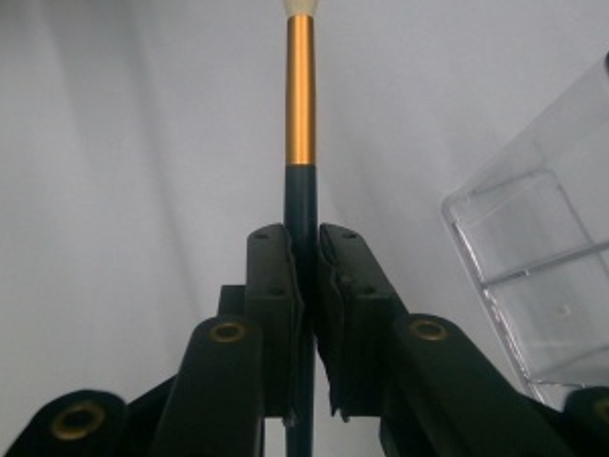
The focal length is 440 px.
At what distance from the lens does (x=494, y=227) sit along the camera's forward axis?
0.581 feet

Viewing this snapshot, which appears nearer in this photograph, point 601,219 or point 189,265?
point 601,219

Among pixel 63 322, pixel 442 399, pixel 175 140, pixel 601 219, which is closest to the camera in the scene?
pixel 442 399

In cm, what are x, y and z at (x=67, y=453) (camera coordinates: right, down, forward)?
(-2.6, 2.5, 4.6)

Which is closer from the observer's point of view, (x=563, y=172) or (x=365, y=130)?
(x=563, y=172)

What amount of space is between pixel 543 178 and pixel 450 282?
0.07m

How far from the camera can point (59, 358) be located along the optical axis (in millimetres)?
174

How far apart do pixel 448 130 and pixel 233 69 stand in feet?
0.36

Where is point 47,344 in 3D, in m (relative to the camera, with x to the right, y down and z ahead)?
(-0.108, 0.049, 0.175)

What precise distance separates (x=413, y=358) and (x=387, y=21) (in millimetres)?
218

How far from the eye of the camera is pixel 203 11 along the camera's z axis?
9.00 inches

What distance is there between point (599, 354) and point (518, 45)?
16.5 centimetres

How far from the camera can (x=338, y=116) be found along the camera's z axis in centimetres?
21.8

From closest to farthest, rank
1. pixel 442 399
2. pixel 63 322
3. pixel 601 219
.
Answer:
1. pixel 442 399
2. pixel 601 219
3. pixel 63 322

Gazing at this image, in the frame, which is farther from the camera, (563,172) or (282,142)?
(282,142)

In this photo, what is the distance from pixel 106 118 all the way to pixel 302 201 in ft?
0.52

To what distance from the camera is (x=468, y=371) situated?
0.196 feet

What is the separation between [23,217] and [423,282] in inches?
7.18

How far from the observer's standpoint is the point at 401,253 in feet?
0.66

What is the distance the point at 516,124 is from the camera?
22.4 cm

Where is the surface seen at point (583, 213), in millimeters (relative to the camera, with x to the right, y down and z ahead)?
(79, -4, 133)

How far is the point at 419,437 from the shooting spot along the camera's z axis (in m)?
0.06

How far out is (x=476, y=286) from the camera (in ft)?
0.65
